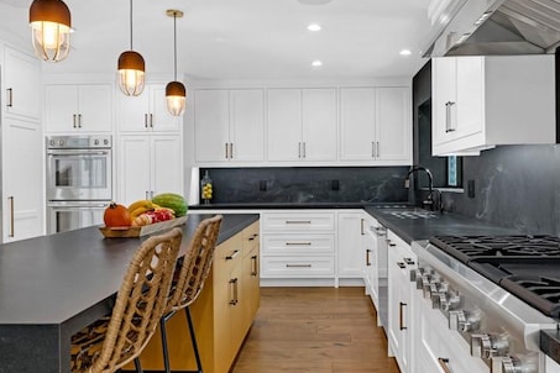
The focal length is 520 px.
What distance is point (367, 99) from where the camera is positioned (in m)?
5.91

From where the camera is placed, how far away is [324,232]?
557 centimetres

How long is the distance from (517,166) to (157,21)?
107 inches

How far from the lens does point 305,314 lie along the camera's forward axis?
443cm

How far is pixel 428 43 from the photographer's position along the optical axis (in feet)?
7.06

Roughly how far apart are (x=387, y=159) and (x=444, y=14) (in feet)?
13.2

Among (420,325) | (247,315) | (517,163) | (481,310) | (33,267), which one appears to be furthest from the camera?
(247,315)

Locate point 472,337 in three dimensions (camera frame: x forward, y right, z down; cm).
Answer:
(120, 45, 35)

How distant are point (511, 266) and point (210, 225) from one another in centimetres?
111

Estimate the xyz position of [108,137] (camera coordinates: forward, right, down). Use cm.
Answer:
(580, -186, -53)

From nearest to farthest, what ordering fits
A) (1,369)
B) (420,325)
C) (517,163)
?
(1,369)
(420,325)
(517,163)

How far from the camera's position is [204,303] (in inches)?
102

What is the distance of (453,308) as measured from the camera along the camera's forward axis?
150 centimetres

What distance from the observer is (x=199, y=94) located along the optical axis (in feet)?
19.8

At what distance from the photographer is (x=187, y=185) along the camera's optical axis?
587 centimetres

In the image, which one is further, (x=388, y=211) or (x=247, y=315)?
(x=388, y=211)

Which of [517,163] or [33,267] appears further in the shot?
[517,163]

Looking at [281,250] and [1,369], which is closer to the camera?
[1,369]

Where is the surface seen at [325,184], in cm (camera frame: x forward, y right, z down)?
(624, 55, -2)

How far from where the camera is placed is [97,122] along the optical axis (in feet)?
19.1

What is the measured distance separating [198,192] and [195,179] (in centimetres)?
16

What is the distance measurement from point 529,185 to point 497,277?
138 cm

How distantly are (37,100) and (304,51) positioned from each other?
2452 millimetres
